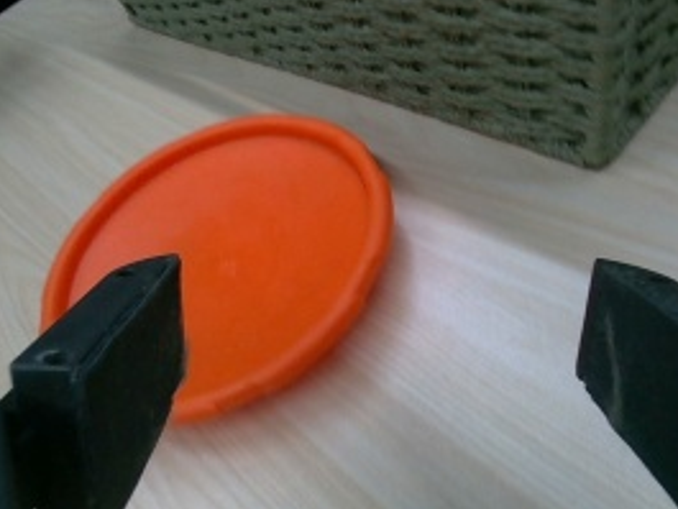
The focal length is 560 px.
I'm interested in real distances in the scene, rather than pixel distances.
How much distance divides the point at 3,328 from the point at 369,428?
0.189 meters

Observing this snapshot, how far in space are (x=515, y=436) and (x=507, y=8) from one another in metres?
0.138

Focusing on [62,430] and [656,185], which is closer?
[62,430]

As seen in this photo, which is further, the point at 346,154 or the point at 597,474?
the point at 346,154

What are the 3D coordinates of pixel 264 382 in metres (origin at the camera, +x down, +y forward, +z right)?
(0.040, 0.172, -0.023)

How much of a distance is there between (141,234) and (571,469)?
194 mm

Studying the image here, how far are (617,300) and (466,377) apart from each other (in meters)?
0.096

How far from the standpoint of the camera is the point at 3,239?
30.5 centimetres

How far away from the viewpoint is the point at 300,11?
267 millimetres

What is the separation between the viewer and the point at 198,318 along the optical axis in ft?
0.718

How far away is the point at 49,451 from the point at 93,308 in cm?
2.0

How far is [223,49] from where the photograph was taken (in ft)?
1.158

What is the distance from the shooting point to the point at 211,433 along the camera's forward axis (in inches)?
7.59

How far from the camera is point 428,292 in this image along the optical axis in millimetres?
201

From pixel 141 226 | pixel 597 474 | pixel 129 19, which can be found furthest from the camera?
pixel 129 19

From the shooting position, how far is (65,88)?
0.399 m

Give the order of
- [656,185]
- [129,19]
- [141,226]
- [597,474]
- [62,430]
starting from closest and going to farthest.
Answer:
[62,430], [597,474], [656,185], [141,226], [129,19]

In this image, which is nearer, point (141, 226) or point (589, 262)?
point (589, 262)

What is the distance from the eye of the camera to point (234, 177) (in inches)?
10.06

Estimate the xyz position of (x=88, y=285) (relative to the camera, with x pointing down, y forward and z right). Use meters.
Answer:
(0.013, 0.237, -0.109)

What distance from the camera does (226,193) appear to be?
0.253 meters

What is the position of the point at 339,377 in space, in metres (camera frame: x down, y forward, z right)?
(0.042, 0.191, 0.000)

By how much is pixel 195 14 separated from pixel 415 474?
302mm
